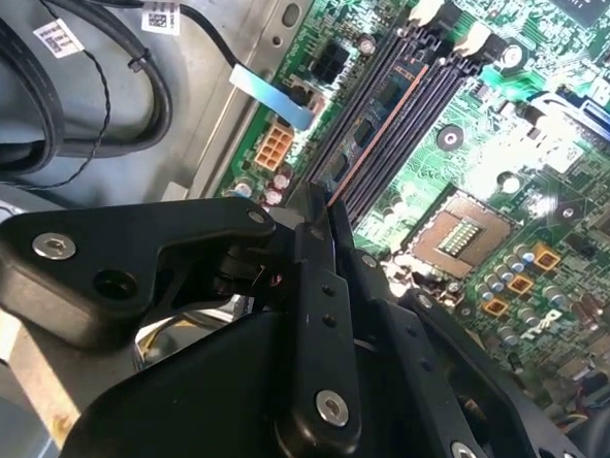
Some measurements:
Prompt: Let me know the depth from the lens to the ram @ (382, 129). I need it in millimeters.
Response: 172 mm

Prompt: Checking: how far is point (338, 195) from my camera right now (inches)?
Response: 6.2 in

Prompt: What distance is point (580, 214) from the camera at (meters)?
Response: 0.201 m

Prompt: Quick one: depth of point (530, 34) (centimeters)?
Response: 15.9 cm

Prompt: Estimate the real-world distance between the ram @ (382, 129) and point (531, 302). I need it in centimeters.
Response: 14.0 cm

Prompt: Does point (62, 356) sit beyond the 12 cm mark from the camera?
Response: No

